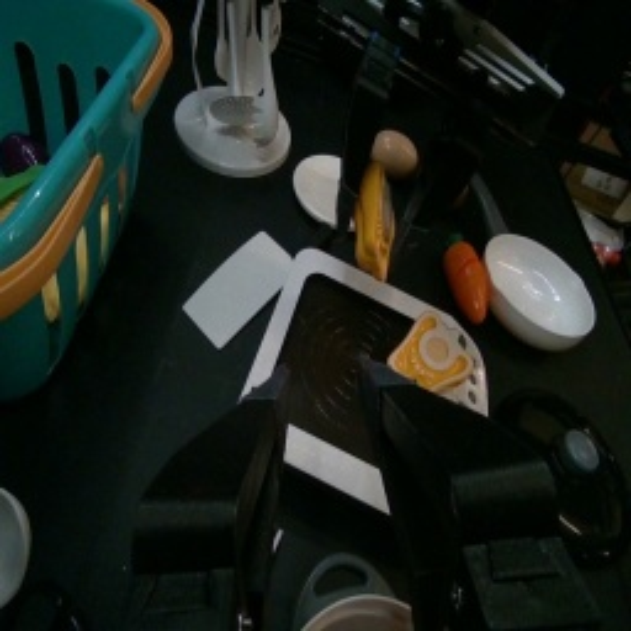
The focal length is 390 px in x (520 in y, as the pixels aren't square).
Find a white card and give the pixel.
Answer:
(240, 284)

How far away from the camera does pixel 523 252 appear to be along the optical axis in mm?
427

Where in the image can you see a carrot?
[467, 279]

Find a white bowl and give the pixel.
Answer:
(538, 289)

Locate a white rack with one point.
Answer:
(240,99)
